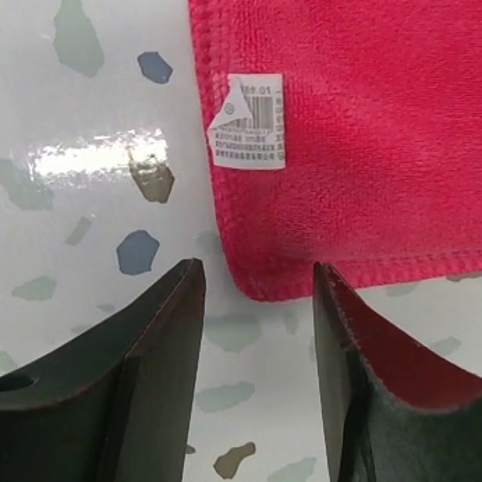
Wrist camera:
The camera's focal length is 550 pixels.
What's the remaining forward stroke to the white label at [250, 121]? 3.2 cm
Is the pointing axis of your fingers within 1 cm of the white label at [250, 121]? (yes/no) No
